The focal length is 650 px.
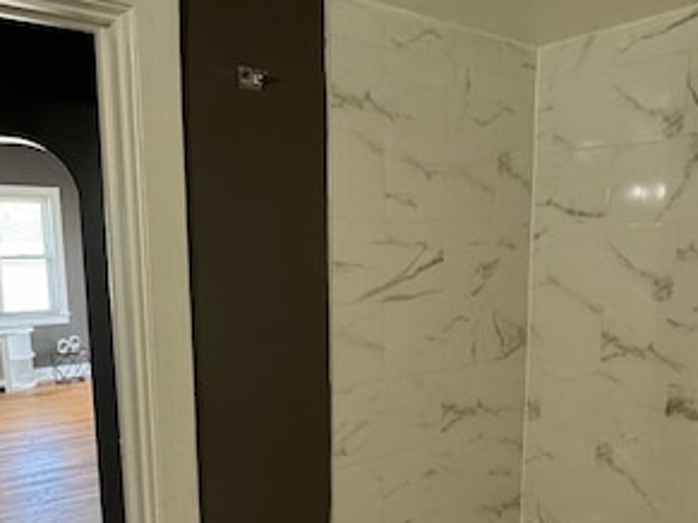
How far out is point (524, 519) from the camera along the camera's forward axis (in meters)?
2.34

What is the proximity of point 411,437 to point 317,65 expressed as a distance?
3.72ft

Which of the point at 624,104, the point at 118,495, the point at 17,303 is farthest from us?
the point at 17,303

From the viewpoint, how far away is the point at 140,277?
156 centimetres

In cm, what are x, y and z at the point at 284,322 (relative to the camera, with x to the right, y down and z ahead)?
(-17, 17, 178)

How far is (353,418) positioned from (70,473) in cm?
334

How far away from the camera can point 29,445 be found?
5213 mm

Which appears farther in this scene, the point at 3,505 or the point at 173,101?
the point at 3,505

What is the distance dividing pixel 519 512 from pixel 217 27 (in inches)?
74.8

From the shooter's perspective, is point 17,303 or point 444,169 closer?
point 444,169

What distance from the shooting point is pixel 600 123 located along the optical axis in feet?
6.86

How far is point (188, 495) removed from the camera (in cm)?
161

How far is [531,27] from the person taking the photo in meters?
2.08

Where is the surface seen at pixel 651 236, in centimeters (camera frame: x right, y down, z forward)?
(93, -7, 194)

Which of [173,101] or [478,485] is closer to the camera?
[173,101]

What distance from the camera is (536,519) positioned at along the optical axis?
2.29m

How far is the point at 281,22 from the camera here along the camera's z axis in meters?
1.76

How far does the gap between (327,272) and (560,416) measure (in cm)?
102

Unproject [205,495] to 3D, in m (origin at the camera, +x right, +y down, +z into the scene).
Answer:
(-0.36, 0.61, 1.66)

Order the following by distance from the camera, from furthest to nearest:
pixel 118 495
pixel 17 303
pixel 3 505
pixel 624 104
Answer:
pixel 17 303, pixel 3 505, pixel 118 495, pixel 624 104

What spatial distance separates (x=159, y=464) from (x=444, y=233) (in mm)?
1081

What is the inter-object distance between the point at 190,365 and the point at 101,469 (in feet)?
5.29

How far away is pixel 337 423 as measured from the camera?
188cm
